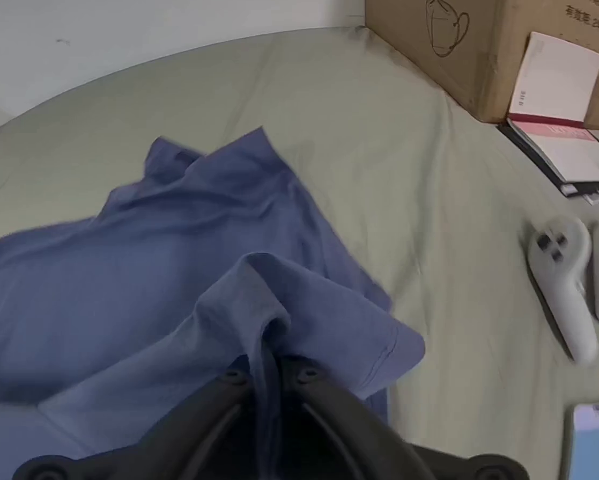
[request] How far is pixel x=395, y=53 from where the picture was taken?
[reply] About 57.8 cm.
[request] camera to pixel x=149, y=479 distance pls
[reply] About 4.4 cm.
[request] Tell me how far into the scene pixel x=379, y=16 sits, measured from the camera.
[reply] About 64.5 cm.
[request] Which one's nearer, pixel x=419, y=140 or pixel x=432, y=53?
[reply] Pixel x=419, y=140.
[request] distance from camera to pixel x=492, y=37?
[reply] About 31.0 cm.
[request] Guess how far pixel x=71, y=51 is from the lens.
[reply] About 63.6 cm.
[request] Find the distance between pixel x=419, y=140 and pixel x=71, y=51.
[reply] About 100.2 cm.
